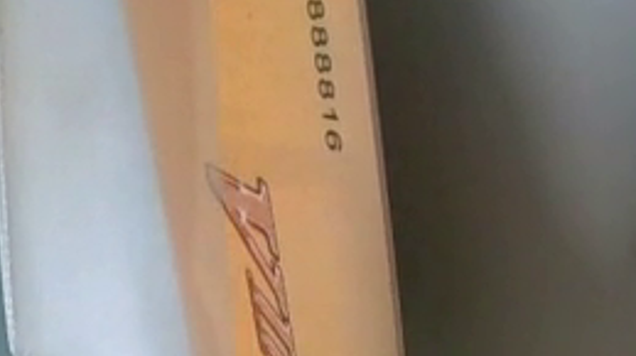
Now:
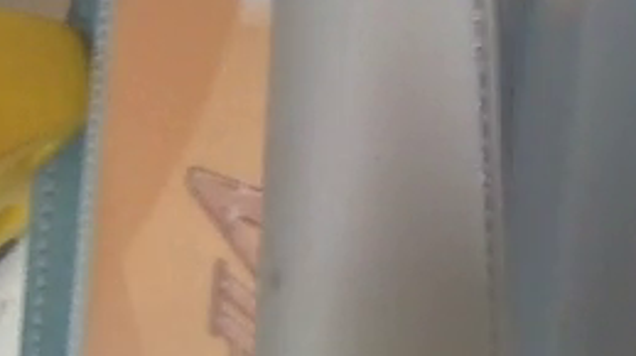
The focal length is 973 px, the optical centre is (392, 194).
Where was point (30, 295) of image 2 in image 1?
out of view
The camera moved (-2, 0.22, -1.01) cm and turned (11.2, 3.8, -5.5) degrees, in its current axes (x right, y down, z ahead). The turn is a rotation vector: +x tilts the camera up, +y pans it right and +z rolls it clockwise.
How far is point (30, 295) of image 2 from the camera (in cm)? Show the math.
Same point in image 1: out of view, so can't triangulate
Estimated depth ≈ 15.0 cm
